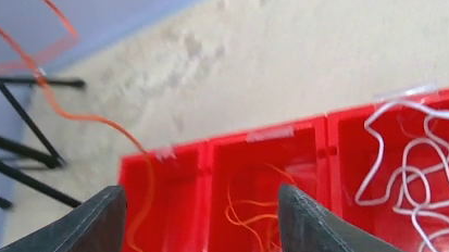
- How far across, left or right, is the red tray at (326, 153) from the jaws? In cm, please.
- 9.9 centimetres right to line up with the red tray at (326, 153).
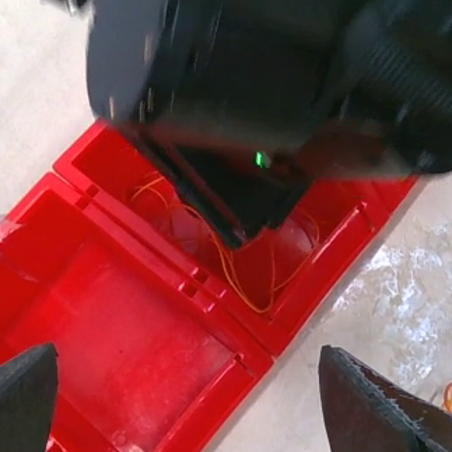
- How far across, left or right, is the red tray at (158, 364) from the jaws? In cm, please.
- 3.0 centimetres left to line up with the red tray at (158, 364).
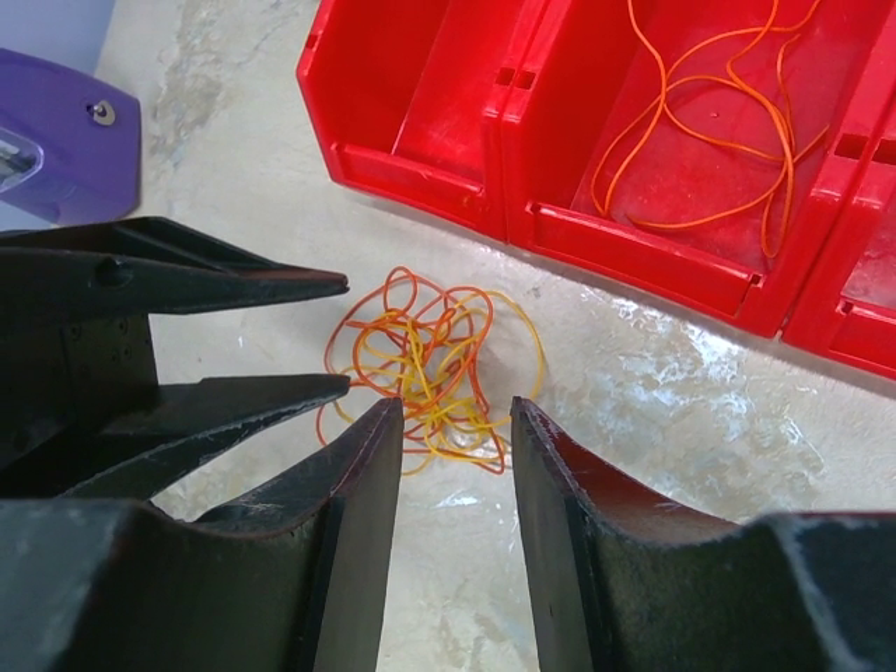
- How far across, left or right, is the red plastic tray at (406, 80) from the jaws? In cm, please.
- 3.0 centimetres left to line up with the red plastic tray at (406, 80).
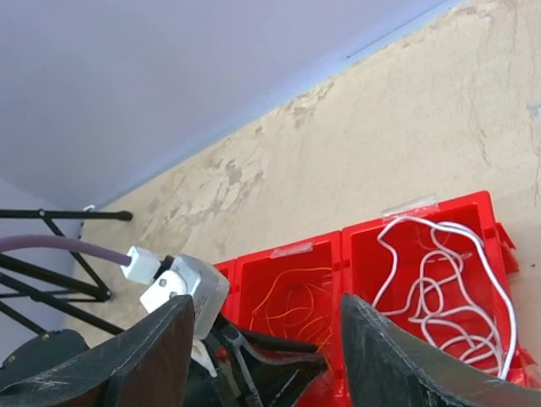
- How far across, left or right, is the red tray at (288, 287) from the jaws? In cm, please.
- 2.2 centimetres right to line up with the red tray at (288, 287).
